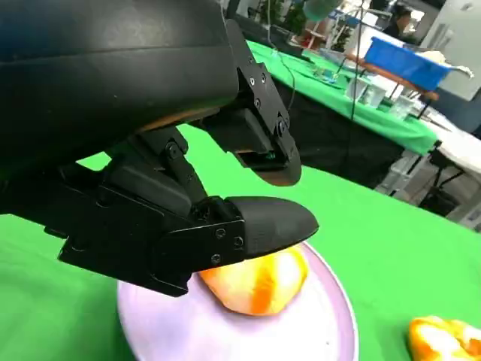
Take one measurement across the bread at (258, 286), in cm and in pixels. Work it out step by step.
Actual size ≈ 8.0 cm
Edges: (217, 298), (307, 274)
Size in the image = √((307 − 217)² + (298 − 274)²) = 93 px
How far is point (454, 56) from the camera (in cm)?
115.3
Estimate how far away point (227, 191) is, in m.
0.40
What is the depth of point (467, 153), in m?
1.02
